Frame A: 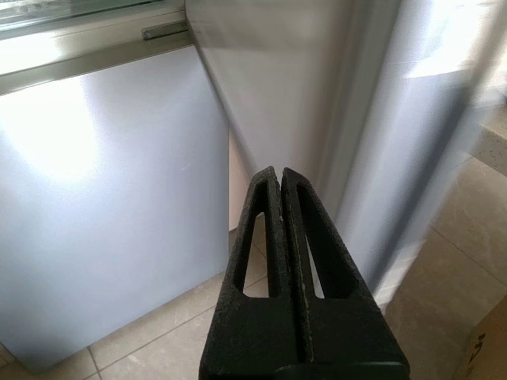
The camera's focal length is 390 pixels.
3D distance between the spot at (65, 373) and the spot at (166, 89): 83 cm
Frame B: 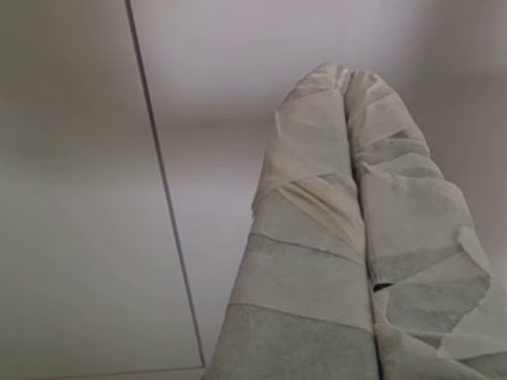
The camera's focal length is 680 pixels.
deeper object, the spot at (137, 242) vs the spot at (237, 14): The spot at (137, 242)
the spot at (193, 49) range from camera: 59 cm
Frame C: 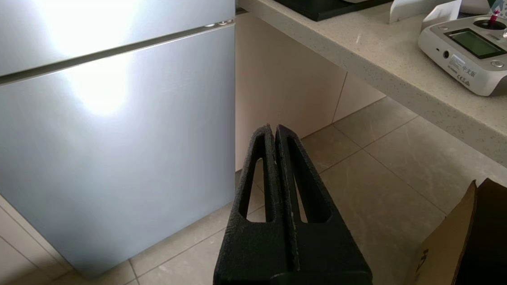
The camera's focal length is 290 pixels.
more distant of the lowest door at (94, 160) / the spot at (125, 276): The spot at (125, 276)
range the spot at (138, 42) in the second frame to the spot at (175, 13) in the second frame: 4 cm
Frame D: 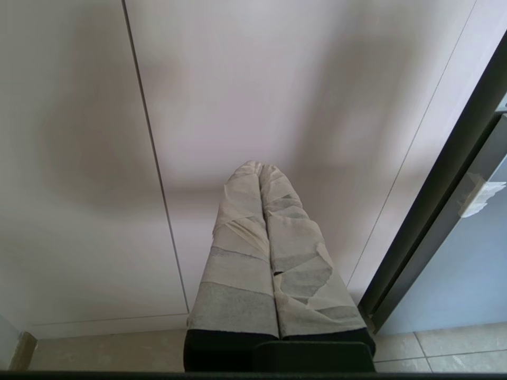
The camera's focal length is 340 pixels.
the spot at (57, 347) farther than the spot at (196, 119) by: 49 cm
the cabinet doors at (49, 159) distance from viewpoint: 54 cm
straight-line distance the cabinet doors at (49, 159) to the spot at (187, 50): 29 cm
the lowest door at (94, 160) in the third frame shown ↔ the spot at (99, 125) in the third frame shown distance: 11 cm
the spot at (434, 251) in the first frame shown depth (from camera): 135 cm
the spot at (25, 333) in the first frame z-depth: 89 cm
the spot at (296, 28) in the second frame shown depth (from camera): 58 cm
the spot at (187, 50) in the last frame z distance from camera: 46 cm
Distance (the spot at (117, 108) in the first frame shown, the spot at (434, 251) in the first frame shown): 114 cm
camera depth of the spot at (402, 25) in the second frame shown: 59 cm
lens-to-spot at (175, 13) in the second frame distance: 56 cm
